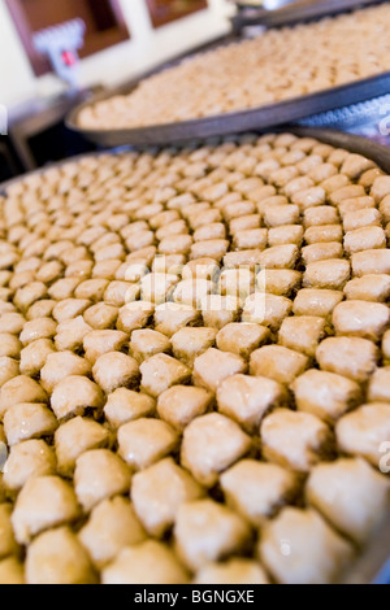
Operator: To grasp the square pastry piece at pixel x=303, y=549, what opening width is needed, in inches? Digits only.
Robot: 1.6
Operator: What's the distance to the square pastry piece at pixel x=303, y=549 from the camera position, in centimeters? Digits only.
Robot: 31.5
